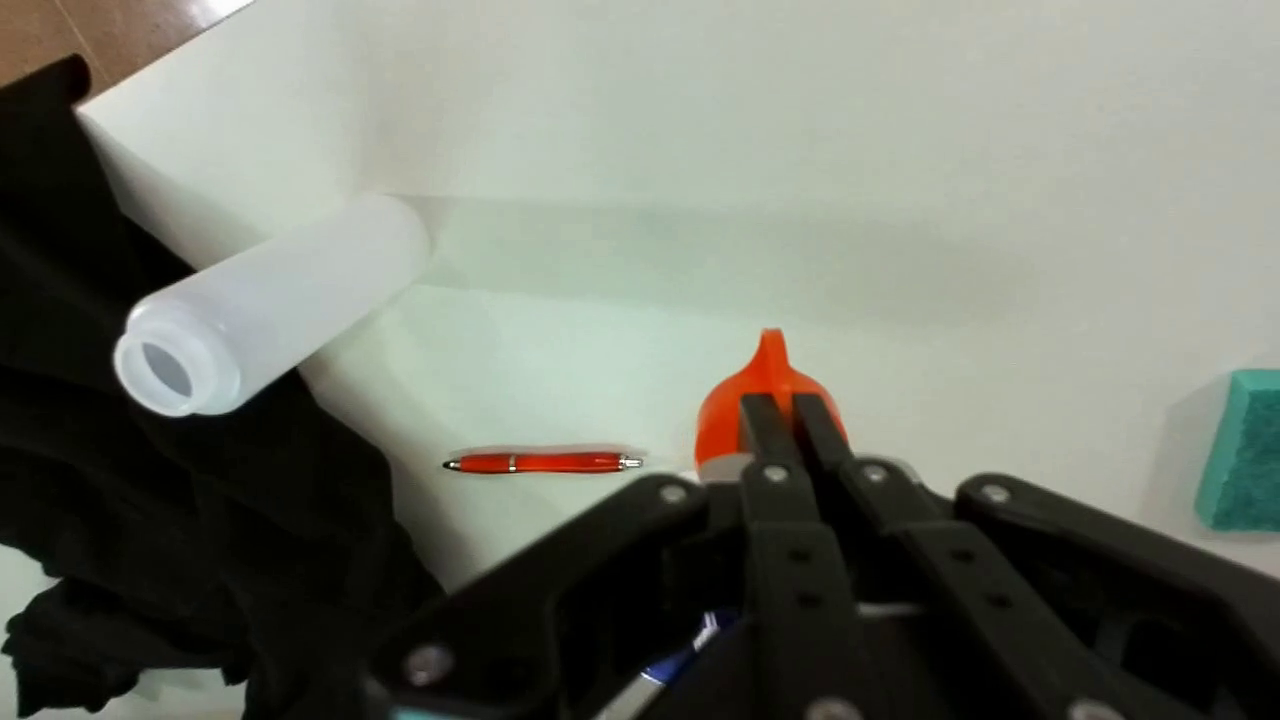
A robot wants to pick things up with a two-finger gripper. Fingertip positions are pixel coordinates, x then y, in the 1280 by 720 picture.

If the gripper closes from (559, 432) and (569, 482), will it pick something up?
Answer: Yes

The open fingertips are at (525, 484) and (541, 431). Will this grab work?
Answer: Yes

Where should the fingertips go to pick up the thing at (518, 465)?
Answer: [[526, 438], [538, 477]]

